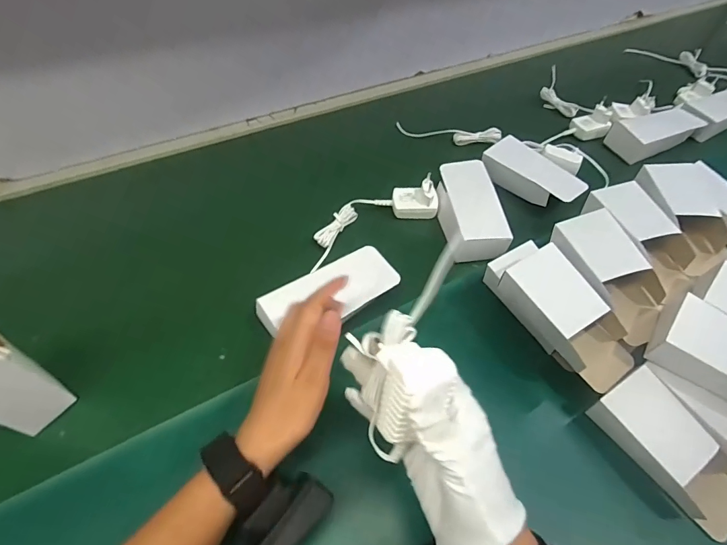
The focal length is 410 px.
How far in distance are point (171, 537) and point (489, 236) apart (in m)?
0.411

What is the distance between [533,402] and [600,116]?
50.9 centimetres

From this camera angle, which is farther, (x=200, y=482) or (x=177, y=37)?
(x=177, y=37)

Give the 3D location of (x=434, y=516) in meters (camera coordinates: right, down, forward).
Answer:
(0.047, 0.159, 0.263)

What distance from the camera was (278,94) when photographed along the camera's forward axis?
2.419ft

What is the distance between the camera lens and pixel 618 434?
1.180 feet

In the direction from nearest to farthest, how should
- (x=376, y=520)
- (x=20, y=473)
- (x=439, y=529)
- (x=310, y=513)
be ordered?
1. (x=439, y=529)
2. (x=310, y=513)
3. (x=376, y=520)
4. (x=20, y=473)

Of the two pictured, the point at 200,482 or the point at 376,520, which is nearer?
the point at 200,482

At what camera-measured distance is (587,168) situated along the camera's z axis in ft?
1.935

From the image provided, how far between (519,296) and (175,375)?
0.424 m

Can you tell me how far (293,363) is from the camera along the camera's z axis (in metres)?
0.312

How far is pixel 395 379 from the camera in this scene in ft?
0.804

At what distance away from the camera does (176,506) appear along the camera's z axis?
10.98 inches

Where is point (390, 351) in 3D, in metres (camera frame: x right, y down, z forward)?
(0.018, 0.051, 0.264)

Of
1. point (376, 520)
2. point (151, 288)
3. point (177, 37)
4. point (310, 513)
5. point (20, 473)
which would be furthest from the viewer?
point (177, 37)

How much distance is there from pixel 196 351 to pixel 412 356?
38.1 centimetres

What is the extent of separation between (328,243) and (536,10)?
979 millimetres

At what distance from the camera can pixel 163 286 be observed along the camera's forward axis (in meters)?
0.528

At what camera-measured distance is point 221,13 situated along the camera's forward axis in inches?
25.46

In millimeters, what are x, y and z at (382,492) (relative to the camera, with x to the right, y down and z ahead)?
(18, 201, 373)

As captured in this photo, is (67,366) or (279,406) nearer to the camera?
(279,406)

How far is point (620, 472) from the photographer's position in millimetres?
362

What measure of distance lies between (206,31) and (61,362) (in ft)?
1.671
